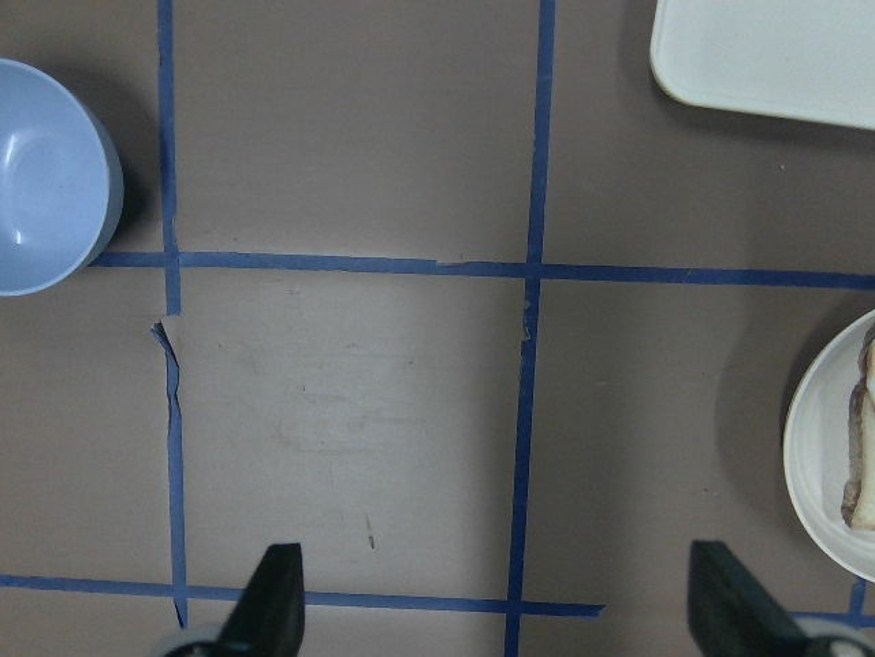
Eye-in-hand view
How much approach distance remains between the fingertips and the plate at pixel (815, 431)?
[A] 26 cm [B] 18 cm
A
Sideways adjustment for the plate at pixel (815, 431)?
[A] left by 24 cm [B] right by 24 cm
B
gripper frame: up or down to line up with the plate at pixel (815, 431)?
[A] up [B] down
B
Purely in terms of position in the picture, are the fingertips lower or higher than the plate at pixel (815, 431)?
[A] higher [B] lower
B
